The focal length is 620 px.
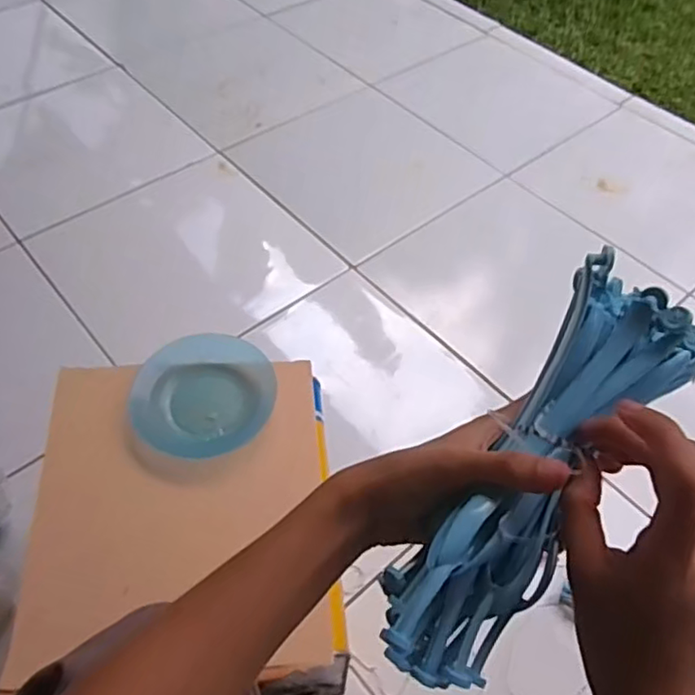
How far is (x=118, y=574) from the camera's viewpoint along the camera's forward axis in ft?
1.646

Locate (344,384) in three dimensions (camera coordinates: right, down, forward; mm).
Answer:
(-4, 54, 904)

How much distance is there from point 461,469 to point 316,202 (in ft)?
3.274

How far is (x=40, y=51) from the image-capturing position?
66.24 inches

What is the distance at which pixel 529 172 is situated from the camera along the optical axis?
1.177 metres

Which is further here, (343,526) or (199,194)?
(199,194)

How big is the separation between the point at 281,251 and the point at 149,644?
0.988 metres

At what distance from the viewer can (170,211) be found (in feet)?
3.663

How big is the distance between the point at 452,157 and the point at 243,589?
1.067 metres

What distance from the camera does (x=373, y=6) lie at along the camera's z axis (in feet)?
4.925

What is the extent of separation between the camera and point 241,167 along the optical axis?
116.3cm

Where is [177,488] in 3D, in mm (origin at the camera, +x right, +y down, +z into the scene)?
(-146, 122, 539)

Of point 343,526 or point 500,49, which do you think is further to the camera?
point 500,49

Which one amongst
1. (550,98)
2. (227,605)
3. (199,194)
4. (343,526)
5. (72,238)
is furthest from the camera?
(550,98)

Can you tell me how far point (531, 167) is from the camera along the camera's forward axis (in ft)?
3.875

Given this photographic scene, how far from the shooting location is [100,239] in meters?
1.058

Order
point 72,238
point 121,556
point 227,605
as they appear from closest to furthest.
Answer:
1. point 227,605
2. point 121,556
3. point 72,238

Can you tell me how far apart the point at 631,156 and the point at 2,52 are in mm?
1531

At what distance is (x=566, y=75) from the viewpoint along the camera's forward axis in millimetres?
1364

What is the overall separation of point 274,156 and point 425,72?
451mm

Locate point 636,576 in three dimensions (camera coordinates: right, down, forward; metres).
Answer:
(0.111, 0.088, 0.238)

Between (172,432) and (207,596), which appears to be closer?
(207,596)

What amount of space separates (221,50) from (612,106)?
2.885 feet
